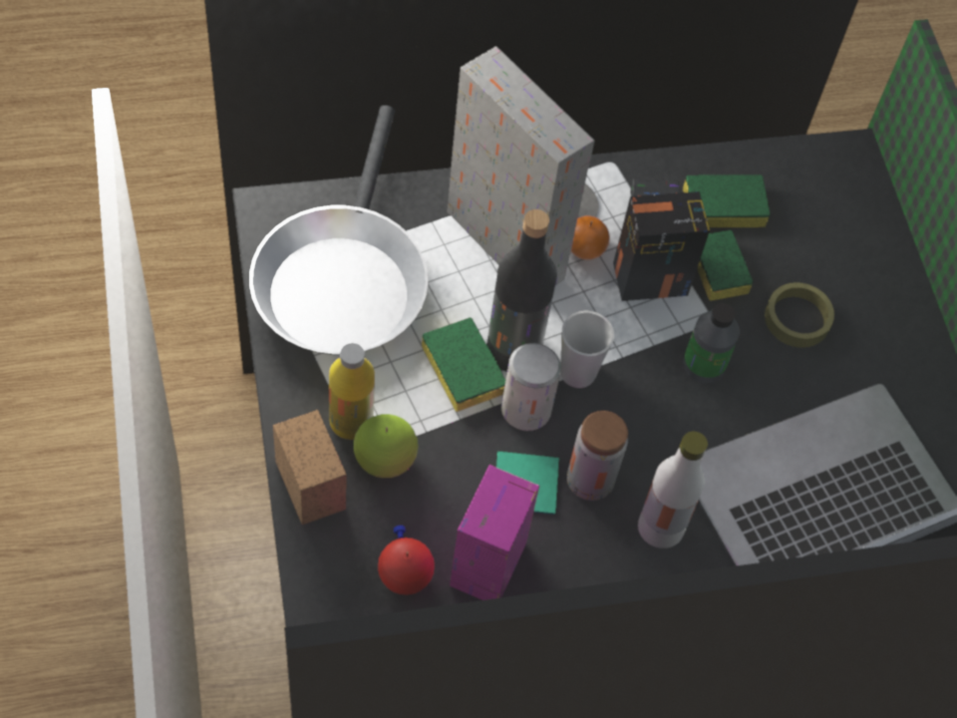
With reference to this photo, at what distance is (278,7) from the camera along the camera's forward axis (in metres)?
2.285

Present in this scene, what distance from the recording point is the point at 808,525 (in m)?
2.079

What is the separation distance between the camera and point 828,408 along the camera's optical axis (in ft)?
7.128

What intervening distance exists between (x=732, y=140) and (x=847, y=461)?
801 mm

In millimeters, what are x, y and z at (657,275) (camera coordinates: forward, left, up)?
(2205, -245, 114)

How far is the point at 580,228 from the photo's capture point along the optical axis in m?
2.243

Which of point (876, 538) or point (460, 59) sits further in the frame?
point (460, 59)

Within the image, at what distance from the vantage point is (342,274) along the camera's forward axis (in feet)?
7.333

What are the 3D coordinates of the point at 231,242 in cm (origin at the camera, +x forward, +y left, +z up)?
(275.2, 42.1, 19.8)

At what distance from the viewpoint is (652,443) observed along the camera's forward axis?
2139mm

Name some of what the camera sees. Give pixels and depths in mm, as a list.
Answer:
- bottle (351,391): 2004 mm

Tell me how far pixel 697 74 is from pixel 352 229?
2.214 feet

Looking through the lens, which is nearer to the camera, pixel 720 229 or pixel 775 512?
pixel 775 512

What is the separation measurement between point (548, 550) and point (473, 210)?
49.7 centimetres

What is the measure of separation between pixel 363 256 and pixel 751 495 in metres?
0.626

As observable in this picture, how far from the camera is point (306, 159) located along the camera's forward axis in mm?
2591

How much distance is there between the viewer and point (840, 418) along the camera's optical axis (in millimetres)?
2166

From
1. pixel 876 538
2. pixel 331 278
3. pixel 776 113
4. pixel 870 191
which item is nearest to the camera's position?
pixel 876 538
